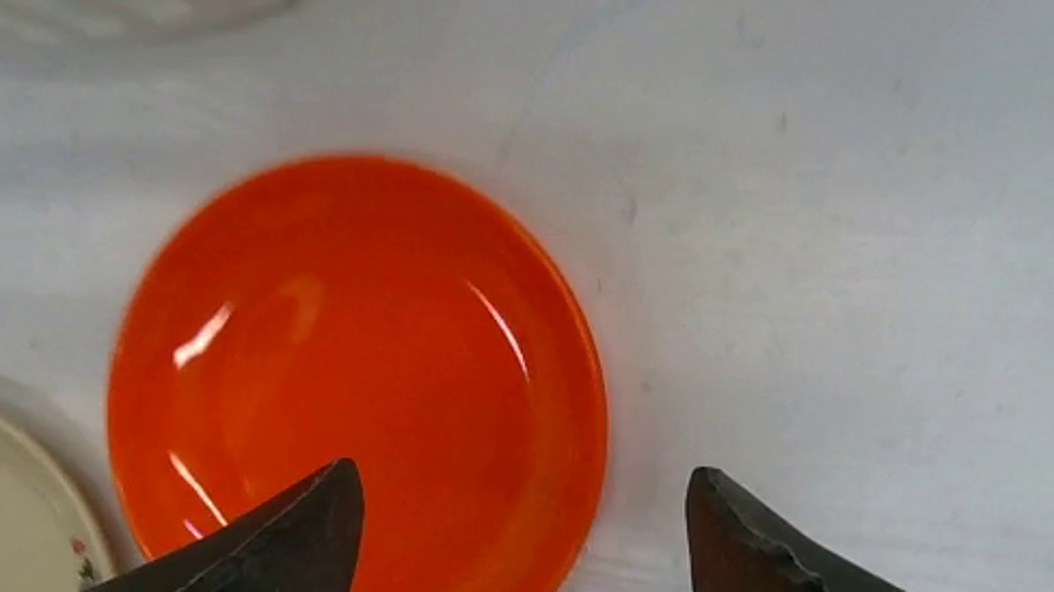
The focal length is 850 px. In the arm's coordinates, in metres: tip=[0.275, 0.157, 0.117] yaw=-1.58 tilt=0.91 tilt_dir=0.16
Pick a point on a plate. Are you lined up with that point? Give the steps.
Plate: at (353, 413)
Going straight down, the gripper lands at: (598, 456)
Offset right in the image ≈ -0.075 m
Offset up in the image ≈ 0.011 m
Image right, in the arm's axes = (cos(yaw), sin(yaw)) = (cos(-1.58), sin(-1.58)) = (-0.009, -1.000)
Image up, in the arm's axes = (-sin(yaw), cos(yaw)) = (1.000, -0.009)
Move = offset right × image right + offset up × image up = -0.075 × (-0.009, -1.000) + 0.011 × (1.000, -0.009) = (0.012, 0.075) m
New position = tip + move = (0.275, 0.157) + (0.012, 0.075) = (0.287, 0.232) m
Distance to move = √(0.012² + 0.075²) = 0.076 m
Lined up (within 0.02 m)? 0.076 ≥ 0.02, so no
